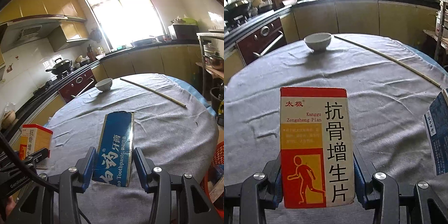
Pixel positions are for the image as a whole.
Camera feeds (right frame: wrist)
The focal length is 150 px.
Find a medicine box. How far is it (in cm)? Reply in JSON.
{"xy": [317, 147], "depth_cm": 9.0}
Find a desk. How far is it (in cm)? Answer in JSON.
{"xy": [379, 98], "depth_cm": 34.5}
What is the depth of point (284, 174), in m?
0.082
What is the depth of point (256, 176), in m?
0.075
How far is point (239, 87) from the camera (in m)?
0.510
